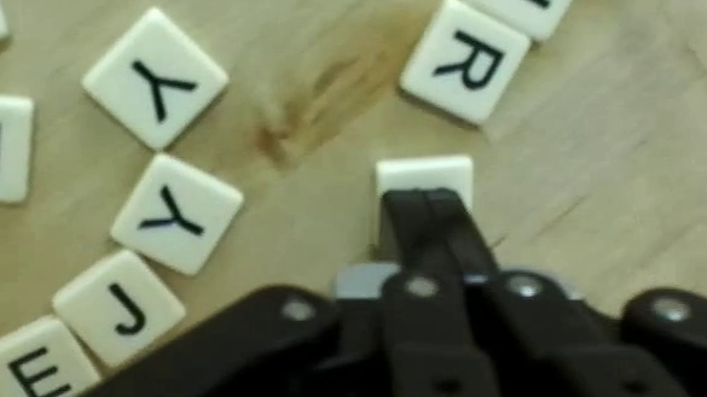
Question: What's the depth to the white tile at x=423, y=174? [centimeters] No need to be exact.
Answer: 17 centimeters

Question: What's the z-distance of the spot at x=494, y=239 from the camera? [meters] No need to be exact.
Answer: 0.19 meters

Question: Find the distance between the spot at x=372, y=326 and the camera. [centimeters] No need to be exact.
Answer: 13 centimeters

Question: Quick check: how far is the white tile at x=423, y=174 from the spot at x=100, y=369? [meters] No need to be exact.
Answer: 0.07 meters

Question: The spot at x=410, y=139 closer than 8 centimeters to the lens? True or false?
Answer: false

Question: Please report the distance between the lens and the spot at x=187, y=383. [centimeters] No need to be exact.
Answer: 10 centimeters

